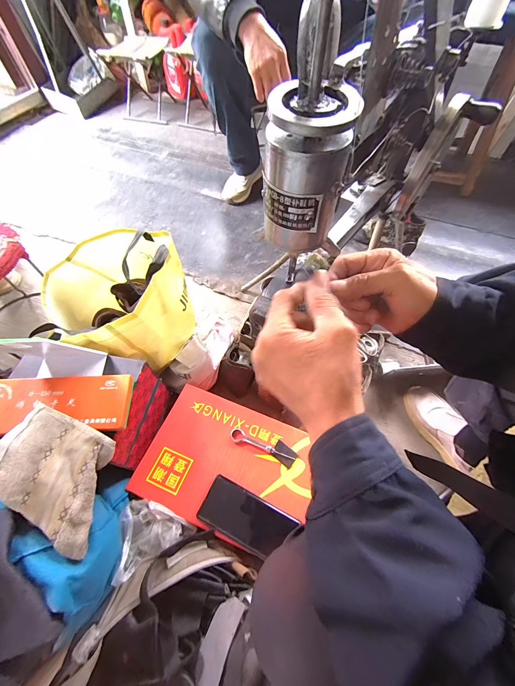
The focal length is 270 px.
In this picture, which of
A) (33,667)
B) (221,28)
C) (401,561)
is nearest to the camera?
(401,561)

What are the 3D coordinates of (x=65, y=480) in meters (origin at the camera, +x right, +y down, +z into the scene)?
(-0.253, 0.181, 0.361)

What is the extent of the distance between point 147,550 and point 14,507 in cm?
19.6

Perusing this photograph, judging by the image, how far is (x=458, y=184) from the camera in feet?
3.605

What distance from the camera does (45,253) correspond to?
0.919m

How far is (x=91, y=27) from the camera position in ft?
4.165

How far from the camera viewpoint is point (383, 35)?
0.179m

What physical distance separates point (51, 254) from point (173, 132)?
841 mm

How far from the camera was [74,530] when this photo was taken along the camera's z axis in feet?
1.163

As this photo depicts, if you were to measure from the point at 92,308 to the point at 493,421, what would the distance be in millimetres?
863

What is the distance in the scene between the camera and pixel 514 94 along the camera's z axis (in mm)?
1041

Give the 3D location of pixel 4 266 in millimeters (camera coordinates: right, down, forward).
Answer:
(-511, -155, 554)

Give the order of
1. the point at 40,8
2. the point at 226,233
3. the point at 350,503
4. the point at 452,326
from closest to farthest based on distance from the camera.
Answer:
the point at 350,503, the point at 452,326, the point at 226,233, the point at 40,8

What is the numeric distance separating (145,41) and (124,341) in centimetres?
156.2

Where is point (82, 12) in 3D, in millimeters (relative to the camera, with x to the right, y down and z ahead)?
(-782, -1481, 1228)

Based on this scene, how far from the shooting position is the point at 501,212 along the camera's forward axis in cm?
105.6

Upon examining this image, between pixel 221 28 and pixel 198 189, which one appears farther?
pixel 198 189

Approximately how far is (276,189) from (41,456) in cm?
43.1

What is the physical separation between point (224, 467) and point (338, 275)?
389mm

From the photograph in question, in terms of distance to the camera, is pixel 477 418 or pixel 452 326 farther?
pixel 477 418

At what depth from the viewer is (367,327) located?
28.5cm

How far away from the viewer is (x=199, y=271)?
0.904 metres
